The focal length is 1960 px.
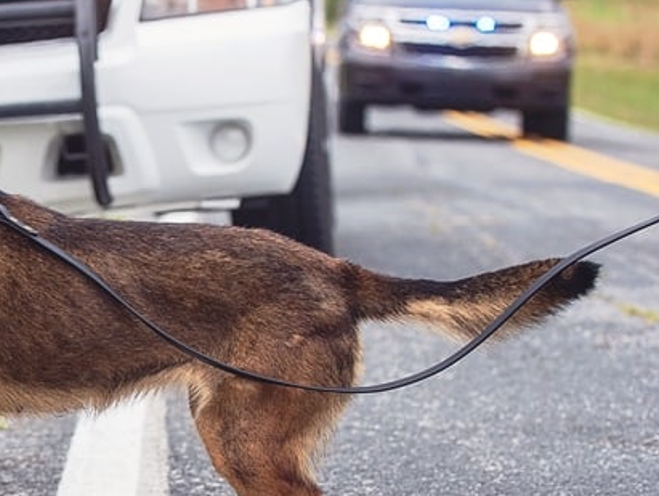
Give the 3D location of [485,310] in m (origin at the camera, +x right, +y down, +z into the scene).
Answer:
(0.32, 0.13, 4.12)

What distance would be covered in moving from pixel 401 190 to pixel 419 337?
5.29m

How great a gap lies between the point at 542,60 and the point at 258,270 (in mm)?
13874

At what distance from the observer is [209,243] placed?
4110 millimetres

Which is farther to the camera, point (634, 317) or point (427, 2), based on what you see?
point (427, 2)

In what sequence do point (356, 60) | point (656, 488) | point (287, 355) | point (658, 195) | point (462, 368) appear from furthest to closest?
point (356, 60) > point (658, 195) > point (462, 368) > point (656, 488) > point (287, 355)

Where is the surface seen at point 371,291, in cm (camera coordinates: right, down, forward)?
(9, 9, 411)

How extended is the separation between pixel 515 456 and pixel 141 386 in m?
1.64

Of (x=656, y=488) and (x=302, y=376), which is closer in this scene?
(x=302, y=376)

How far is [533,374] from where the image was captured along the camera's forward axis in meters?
6.70

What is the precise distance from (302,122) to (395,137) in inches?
444

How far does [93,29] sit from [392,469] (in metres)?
2.06

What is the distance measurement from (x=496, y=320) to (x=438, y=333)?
0.16 meters

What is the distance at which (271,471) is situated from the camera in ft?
12.9

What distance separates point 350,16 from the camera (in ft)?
58.5

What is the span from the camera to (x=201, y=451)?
544cm

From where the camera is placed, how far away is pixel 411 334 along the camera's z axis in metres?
7.39

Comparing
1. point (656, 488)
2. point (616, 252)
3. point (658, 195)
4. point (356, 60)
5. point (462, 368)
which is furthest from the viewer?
point (356, 60)

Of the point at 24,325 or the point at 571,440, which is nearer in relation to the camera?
the point at 24,325

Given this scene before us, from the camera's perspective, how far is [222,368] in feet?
12.9

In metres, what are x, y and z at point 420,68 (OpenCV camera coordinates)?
(0.81, -1.59, 17.51)

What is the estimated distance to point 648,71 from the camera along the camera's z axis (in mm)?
31708

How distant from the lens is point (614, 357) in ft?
23.2
